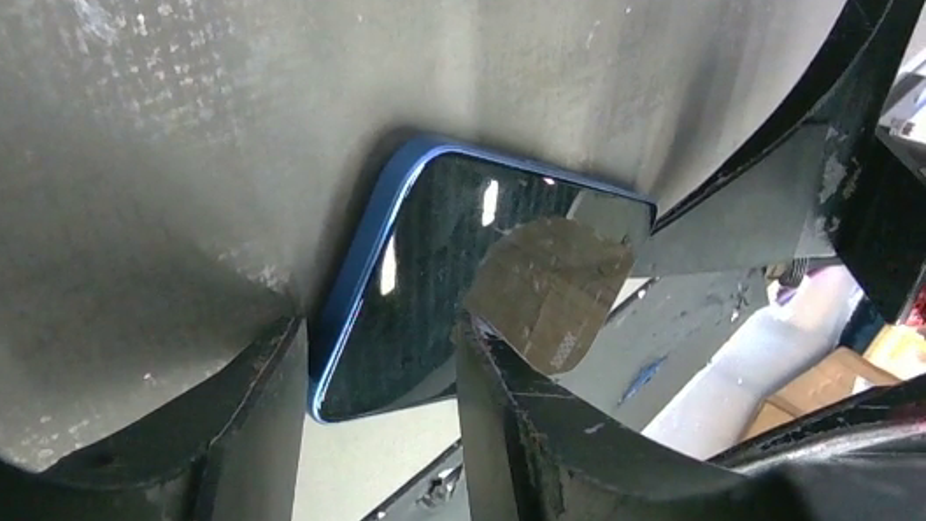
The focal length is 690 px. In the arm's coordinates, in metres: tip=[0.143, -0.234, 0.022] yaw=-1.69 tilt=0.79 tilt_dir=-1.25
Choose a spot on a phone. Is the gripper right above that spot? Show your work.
Phone: at (448, 197)
Going straight down, the gripper lands at: (361, 317)
Error right in the image ~ 0.026 m
Error up in the image ~ 0.021 m
Image right, in the arm's axes = (cos(yaw), sin(yaw)) = (cos(-1.69), sin(-1.69)) = (-0.119, -0.993)
Image up, in the arm's axes = (-sin(yaw), cos(yaw)) = (0.993, -0.119)
Move = error right * image right + error up * image up = 0.026 * (-0.119, -0.993) + 0.021 * (0.993, -0.119) = (0.018, -0.028) m
Goal = tip + move = (0.143, -0.234) + (0.018, -0.028) = (0.161, -0.262) m
Length of the move = sqrt(0.018**2 + (-0.028)**2) = 0.033 m
Lined up (within 0.02 m)? 0.033 >= 0.02, so no
